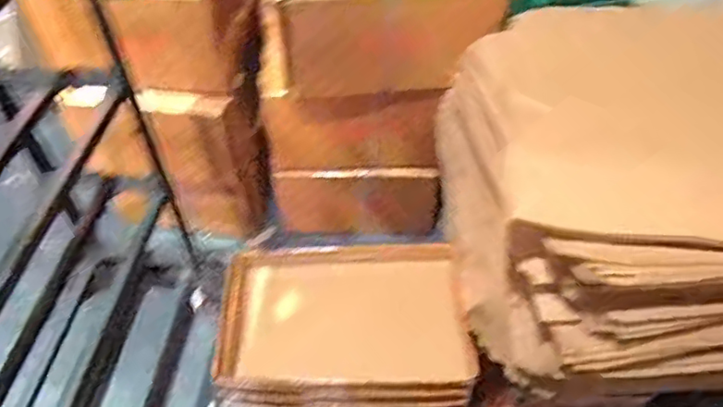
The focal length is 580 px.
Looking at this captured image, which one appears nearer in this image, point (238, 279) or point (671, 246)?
point (671, 246)

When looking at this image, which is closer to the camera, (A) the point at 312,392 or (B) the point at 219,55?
(A) the point at 312,392

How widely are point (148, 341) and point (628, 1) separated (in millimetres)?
1123

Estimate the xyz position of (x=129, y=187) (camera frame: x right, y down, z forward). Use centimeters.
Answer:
(-44.8, -3.1, 108.0)

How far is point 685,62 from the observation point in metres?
0.861

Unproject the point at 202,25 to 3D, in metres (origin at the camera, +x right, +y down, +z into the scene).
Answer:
(-0.263, -0.292, 0.914)

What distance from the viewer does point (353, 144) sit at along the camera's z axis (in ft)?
3.791

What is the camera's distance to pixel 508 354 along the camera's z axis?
70.2 cm

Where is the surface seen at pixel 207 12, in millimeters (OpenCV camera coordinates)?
(-250, -308, 901)

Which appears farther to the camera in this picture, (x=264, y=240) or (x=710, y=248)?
(x=264, y=240)

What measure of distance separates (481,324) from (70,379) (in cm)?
77.6

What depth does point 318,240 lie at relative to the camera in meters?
1.413

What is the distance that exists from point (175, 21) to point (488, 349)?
0.676m

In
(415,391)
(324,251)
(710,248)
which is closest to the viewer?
(710,248)

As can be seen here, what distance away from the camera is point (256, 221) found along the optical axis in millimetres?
1276

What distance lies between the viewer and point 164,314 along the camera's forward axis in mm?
1203

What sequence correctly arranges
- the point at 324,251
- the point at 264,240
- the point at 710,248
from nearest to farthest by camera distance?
the point at 710,248 → the point at 324,251 → the point at 264,240

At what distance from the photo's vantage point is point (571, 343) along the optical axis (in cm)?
60.3

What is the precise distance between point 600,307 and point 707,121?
45.8 centimetres

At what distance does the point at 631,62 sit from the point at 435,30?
28.5 centimetres

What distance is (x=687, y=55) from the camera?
2.805 ft

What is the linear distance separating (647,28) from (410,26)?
12.96 inches

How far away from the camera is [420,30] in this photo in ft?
2.949
